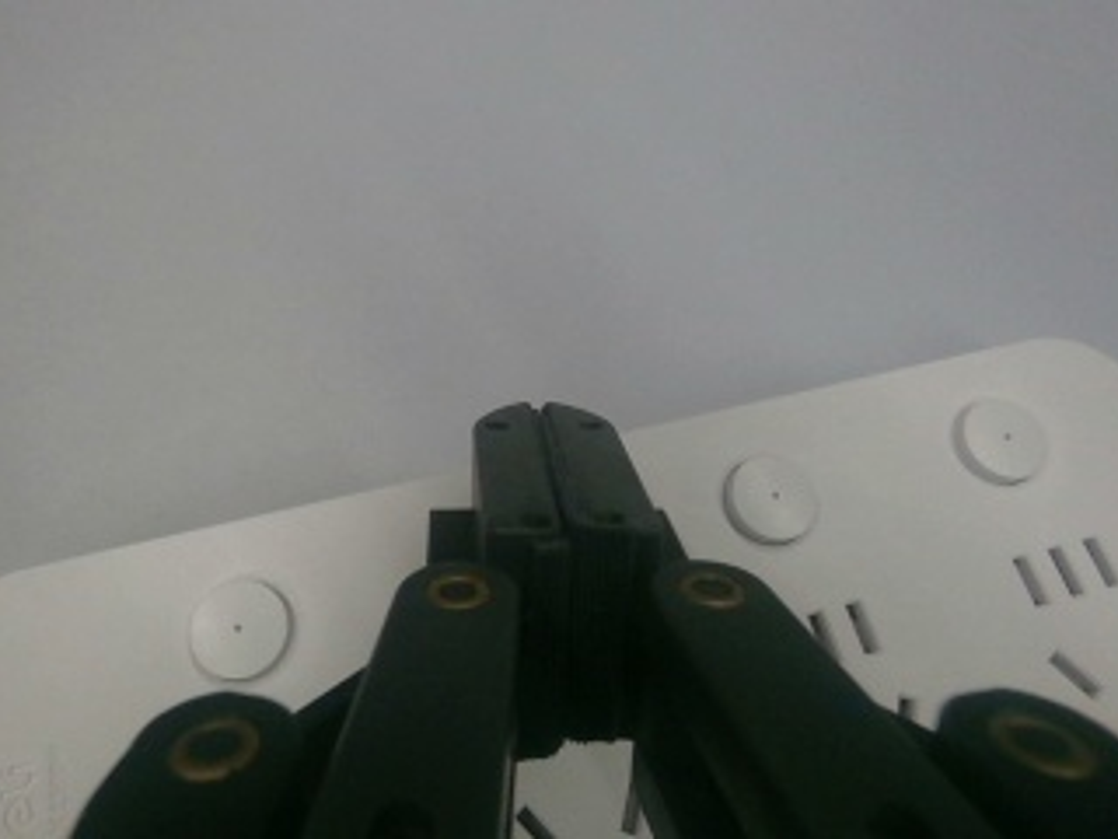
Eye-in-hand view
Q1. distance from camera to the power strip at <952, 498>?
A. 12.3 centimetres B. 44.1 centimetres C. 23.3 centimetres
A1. A

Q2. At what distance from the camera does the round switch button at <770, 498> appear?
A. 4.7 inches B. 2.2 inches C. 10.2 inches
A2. A

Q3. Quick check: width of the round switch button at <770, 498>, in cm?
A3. 1.4 centimetres

